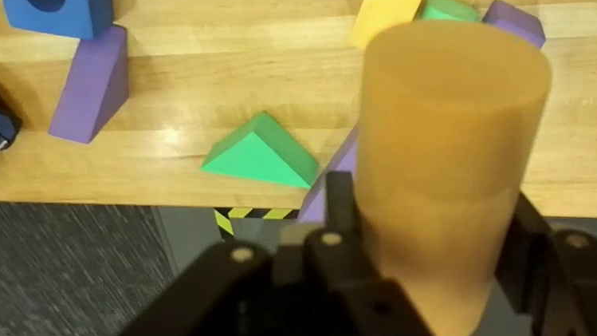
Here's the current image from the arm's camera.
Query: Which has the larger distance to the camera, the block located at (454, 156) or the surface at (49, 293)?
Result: The more distant is the surface at (49, 293).
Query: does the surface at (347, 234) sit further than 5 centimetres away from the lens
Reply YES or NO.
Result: YES
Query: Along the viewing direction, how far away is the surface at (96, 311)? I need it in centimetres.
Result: Roughly 230.8 centimetres.
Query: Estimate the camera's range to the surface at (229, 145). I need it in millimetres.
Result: That's 533 millimetres.
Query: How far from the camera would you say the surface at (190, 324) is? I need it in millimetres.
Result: Roughly 98 millimetres from the viewpoint.
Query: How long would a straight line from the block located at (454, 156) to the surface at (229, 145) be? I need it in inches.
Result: Roughly 16.9 inches in a straight line.
